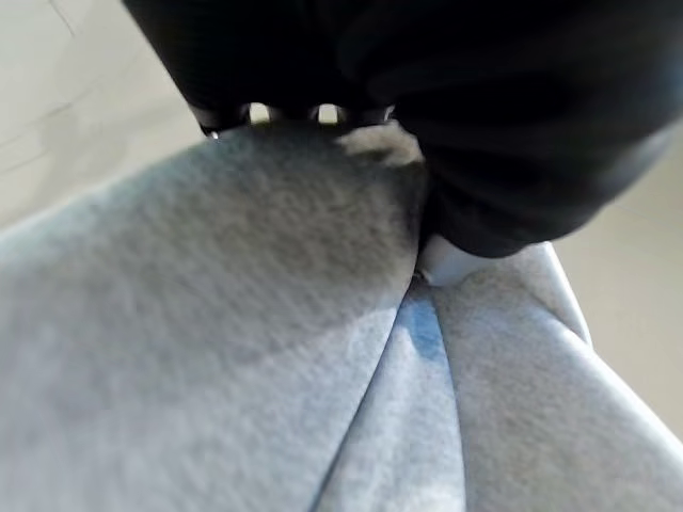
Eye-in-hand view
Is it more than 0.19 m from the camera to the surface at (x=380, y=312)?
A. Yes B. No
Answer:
B
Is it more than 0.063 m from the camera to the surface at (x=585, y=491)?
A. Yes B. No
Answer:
A
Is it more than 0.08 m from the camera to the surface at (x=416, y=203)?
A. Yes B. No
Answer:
A
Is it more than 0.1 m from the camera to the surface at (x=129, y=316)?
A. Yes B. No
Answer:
B
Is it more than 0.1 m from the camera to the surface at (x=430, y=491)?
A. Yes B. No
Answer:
B
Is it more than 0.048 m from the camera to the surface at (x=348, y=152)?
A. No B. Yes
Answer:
B
